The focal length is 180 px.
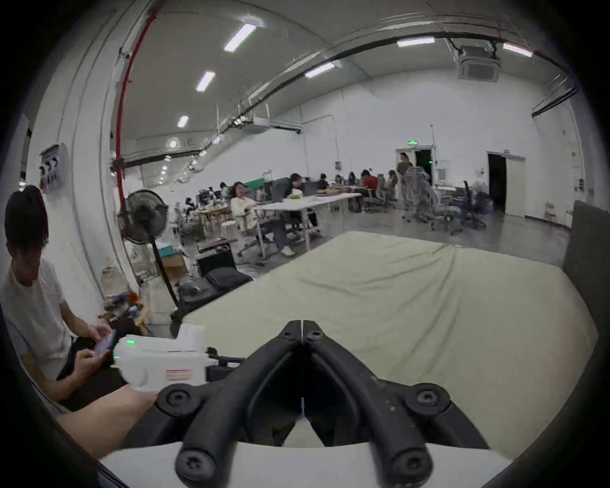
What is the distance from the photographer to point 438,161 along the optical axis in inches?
189.86

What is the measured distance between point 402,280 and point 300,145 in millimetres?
9487

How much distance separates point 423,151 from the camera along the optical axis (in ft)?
16.777

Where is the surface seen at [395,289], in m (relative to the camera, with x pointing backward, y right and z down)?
(-0.708, 0.391, 0.194)

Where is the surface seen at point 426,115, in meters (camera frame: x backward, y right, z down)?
(-4.405, 4.370, -4.645)

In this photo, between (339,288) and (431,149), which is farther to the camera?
(431,149)

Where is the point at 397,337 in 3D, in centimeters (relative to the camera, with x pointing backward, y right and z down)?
(-47.3, 29.3, 29.4)

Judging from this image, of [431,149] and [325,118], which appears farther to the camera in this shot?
[325,118]

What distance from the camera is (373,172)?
23.411 ft

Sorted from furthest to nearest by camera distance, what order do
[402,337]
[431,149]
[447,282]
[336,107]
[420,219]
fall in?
[336,107] → [431,149] → [420,219] → [447,282] → [402,337]

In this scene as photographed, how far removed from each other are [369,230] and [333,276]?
269.0 cm

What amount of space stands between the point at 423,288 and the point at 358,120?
8.542 meters

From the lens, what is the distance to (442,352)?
14.31 inches

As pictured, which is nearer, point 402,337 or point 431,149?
point 402,337

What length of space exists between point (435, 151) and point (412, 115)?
1621 millimetres

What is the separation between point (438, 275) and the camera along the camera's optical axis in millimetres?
722

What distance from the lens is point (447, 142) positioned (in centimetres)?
428.0

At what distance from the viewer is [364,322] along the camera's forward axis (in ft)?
1.855

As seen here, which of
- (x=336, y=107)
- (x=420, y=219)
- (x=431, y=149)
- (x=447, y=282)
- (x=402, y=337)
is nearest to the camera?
(x=402, y=337)

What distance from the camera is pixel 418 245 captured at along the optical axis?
1.090m

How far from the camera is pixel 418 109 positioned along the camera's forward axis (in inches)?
177.79

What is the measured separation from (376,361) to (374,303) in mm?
267

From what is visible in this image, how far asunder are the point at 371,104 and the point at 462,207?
6.233 meters
